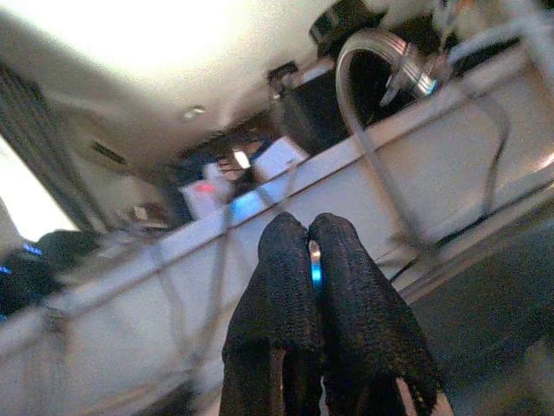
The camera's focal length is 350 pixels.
pixel x=144, y=336 camera distance ... 20.4 in.
pixel x=286, y=256 compared to pixel x=421, y=71, nearer ... Pixel x=286, y=256.
which farther pixel x=424, y=73 or pixel x=308, y=335 ... Pixel x=424, y=73.
pixel x=281, y=76 z-depth ... 30.4 in.
pixel x=421, y=71 ↔ pixel x=223, y=211 distance ... 12.9 in.
point-to-point distance pixel x=286, y=256–pixel x=144, y=336 ... 20.5 in.
pixel x=223, y=211 depth value ... 20.9 in.
